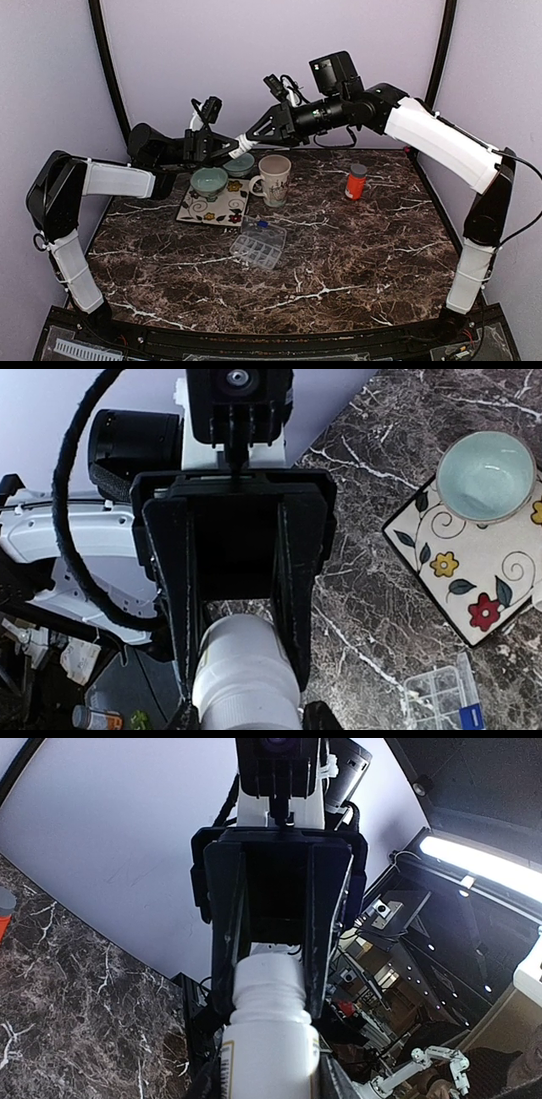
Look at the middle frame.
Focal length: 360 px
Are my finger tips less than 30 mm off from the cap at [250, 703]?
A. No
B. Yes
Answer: B. Yes
